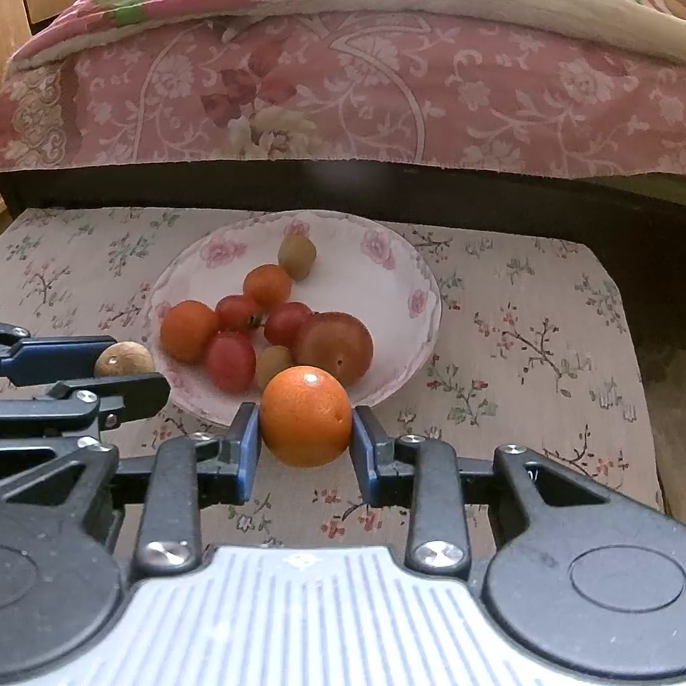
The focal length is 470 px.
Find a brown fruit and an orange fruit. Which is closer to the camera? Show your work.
Brown fruit: pixel (333, 340), depth ≈ 23.9 cm
Orange fruit: pixel (305, 410), depth ≈ 13.1 cm
Comparison: 13.1 < 23.9
Answer: orange fruit
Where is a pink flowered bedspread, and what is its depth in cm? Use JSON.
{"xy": [385, 86], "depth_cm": 31.3}
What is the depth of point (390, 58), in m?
0.301
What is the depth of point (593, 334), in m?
0.267
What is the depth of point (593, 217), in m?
0.314
